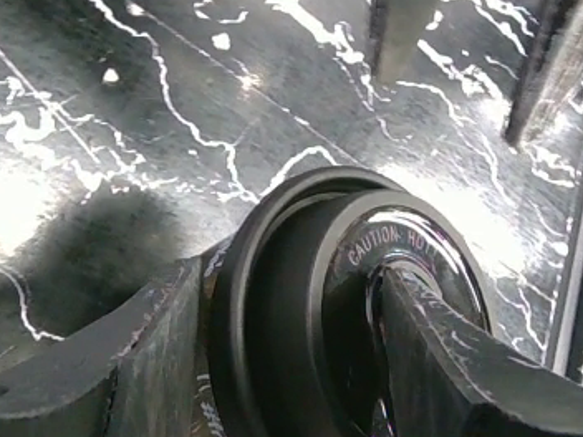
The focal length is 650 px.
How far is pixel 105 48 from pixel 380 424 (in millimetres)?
157

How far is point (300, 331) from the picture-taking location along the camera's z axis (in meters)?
0.13

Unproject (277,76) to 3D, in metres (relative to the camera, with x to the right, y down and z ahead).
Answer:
(-0.006, -0.059, 0.266)

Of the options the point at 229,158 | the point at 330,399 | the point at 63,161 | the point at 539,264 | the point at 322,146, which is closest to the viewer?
the point at 330,399

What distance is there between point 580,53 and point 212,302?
0.10 m

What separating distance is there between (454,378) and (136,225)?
0.16 metres

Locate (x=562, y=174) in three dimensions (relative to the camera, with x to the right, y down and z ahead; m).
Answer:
(0.168, -0.027, 0.396)

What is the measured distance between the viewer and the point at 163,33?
23.6 cm

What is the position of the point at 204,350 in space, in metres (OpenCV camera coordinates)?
(-0.019, 0.028, 0.140)

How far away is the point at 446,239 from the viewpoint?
167 mm

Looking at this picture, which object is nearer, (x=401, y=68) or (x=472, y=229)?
(x=401, y=68)

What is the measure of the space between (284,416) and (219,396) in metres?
0.01

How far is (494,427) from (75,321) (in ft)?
0.57

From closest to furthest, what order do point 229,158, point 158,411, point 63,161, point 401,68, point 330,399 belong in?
point 158,411
point 330,399
point 401,68
point 63,161
point 229,158

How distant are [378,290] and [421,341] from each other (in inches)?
1.68

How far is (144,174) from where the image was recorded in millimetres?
229

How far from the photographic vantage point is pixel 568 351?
1.293ft

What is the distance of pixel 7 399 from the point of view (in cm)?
7.1

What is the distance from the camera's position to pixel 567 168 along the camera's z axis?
39.9cm

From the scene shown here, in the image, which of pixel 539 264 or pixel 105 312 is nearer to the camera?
pixel 105 312

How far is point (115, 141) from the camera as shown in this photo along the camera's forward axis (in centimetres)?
22.3

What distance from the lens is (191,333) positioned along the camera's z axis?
0.415 feet

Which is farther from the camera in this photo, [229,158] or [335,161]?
[335,161]
